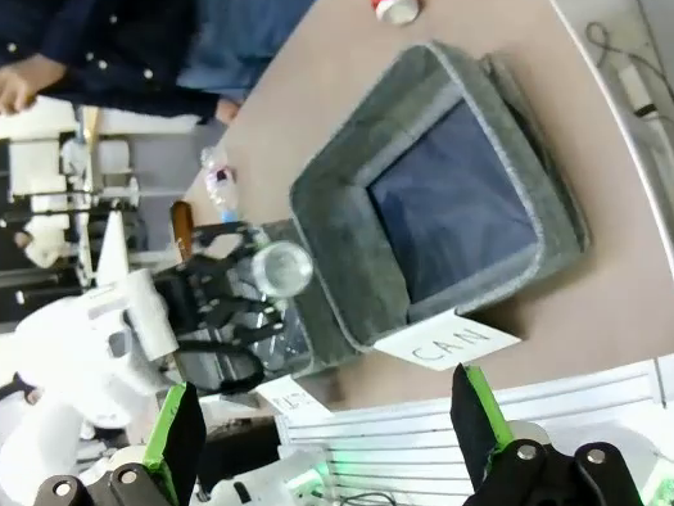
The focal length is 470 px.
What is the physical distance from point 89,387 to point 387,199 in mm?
415

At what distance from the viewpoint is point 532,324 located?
0.44 metres

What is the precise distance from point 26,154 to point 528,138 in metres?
5.10

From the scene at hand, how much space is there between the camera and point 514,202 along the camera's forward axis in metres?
0.44

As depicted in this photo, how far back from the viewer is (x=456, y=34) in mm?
472

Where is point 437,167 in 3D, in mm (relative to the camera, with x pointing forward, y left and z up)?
(511, -112, 96)

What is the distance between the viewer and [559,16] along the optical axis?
14.55 inches

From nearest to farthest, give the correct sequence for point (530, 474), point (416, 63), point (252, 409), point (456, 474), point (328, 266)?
point (530, 474) → point (416, 63) → point (328, 266) → point (456, 474) → point (252, 409)

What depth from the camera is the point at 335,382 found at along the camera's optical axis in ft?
2.35

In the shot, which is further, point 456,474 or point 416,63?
point 456,474

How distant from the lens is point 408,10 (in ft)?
1.61

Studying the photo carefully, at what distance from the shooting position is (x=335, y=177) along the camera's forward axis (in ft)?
1.91

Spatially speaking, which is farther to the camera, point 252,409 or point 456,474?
point 252,409

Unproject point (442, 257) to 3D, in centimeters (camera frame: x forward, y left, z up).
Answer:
(52.1, -11.9, -0.4)

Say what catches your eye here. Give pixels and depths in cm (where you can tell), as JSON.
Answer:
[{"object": "held can", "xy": [281, 270]}, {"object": "basket", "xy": [334, 248], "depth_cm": 58.2}]

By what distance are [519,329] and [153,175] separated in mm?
4051

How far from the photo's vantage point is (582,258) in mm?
387

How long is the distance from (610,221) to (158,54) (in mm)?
818
